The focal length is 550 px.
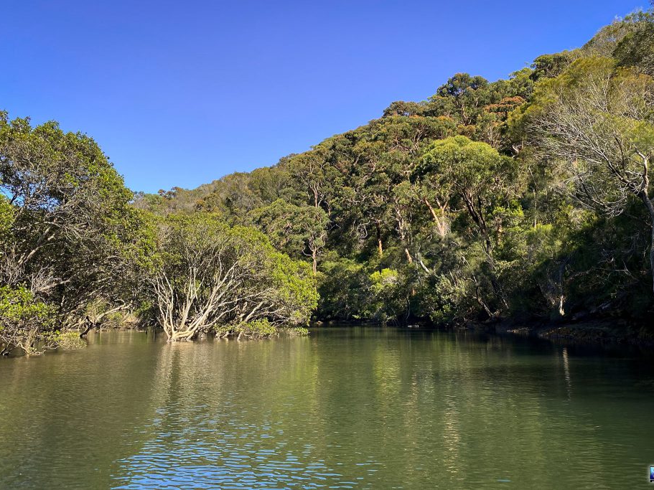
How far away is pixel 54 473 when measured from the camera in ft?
37.1

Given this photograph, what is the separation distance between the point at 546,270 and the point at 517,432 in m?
36.5

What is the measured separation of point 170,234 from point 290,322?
1742cm

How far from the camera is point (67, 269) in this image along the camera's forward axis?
33.5m

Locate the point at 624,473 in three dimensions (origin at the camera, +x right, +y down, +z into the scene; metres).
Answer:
(5.93, 4.55, 10.85)

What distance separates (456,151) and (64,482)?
50882mm

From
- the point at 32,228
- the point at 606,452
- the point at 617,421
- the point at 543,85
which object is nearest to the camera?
the point at 606,452

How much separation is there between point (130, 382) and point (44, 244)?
34.4 feet

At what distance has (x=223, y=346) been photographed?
1658 inches

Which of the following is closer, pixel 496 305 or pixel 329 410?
pixel 329 410

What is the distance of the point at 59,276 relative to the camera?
110 feet

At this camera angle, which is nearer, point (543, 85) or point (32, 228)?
point (32, 228)

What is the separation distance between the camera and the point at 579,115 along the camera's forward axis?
30215 mm

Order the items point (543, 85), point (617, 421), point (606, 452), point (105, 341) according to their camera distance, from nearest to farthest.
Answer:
1. point (606, 452)
2. point (617, 421)
3. point (105, 341)
4. point (543, 85)

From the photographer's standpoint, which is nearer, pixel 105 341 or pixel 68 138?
pixel 68 138

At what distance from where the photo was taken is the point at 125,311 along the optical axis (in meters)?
67.4

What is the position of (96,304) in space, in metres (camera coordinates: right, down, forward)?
(-20.61, 5.34, 49.95)

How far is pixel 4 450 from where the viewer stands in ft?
42.2

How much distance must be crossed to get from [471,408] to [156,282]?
3320 cm

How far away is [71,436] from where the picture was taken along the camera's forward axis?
1418cm

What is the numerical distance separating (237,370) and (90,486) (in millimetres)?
16822

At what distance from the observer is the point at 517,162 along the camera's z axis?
56877 millimetres

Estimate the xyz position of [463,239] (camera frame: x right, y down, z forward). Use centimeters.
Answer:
(1531, -56, 6155)
